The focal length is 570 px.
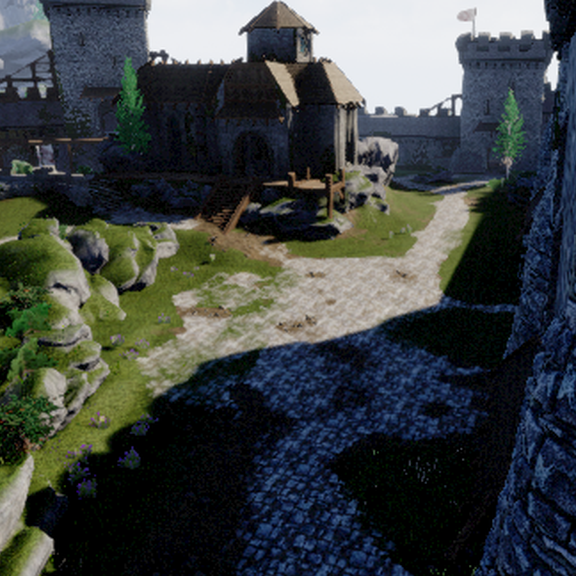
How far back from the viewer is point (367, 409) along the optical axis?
872 inches

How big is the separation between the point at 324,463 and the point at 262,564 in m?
4.33

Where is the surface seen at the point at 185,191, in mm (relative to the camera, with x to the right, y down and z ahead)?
(-7826, -7784, 45145)

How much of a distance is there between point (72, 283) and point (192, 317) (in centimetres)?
600

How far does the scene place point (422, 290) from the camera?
32.6 meters

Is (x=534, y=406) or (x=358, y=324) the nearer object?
(x=534, y=406)

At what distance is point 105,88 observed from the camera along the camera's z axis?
65.6m

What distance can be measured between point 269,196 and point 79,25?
119 ft

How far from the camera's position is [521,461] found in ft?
20.0

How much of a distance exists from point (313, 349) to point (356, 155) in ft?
93.8

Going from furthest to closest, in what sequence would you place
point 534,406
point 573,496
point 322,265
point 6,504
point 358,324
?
1. point 322,265
2. point 358,324
3. point 6,504
4. point 534,406
5. point 573,496

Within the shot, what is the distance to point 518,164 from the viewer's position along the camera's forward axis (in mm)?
69512

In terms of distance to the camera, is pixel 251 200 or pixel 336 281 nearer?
pixel 336 281

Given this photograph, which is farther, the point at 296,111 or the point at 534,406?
the point at 296,111

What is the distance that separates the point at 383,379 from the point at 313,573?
1000cm

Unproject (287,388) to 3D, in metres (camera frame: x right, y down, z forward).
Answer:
(0.07, 3.95, 23.51)

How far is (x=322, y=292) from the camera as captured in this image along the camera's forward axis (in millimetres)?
32836

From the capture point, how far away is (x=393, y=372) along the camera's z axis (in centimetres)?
2454

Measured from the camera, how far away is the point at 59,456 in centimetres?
1929

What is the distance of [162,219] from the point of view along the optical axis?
42490 millimetres

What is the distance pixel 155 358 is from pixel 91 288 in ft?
24.4

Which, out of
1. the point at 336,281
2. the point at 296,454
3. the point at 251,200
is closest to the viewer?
the point at 296,454

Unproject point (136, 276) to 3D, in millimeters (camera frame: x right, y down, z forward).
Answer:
(-8601, -837, 33963)
